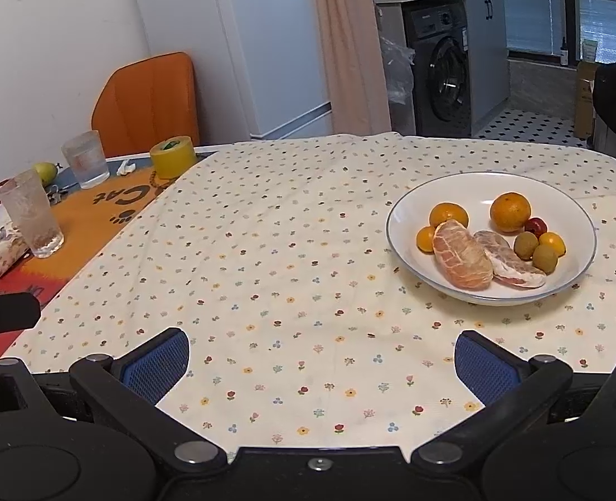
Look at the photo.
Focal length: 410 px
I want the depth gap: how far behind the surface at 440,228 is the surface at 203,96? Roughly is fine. Around 88 centimetres.
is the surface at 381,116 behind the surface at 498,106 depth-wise No.
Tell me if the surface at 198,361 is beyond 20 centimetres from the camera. Yes.
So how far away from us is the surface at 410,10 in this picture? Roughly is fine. Around 151 centimetres.
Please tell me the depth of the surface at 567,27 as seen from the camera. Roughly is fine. Around 201 centimetres.
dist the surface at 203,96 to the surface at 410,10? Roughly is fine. Around 96 centimetres.
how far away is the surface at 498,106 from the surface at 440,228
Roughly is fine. Around 253 centimetres.
